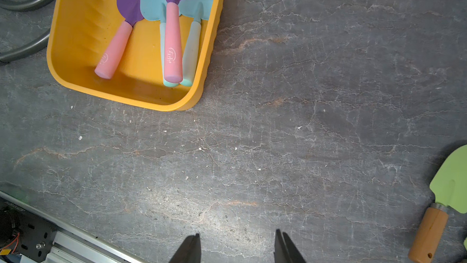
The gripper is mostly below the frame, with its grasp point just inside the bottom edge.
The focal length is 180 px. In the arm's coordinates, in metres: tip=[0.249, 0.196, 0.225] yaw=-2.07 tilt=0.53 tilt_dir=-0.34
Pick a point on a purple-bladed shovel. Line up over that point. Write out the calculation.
Purple-bladed shovel: pixel (130, 16)
Spot straight below the gripper: (247, 188)
Error right in the image ≈ -0.211 m
Error up in the image ≈ 0.287 m
Image right, in the arm's axes = (cos(yaw), sin(yaw)) = (cos(-2.07), sin(-2.07)) = (-0.479, -0.878)
Image up, in the arm's axes = (-sin(yaw), cos(yaw)) = (0.878, -0.479)
Move = error right · image right + error up · image up = -0.211 · (-0.479, -0.878) + 0.287 · (0.878, -0.479) = (0.353, 0.048) m
Target = tip + move = (0.249, 0.196) + (0.353, 0.048) = (0.602, 0.244) m
Distance to move = √(0.353² + 0.048²) = 0.356 m
Lined up before the move (within 0.02 m)? 0.356 ≥ 0.02, so no
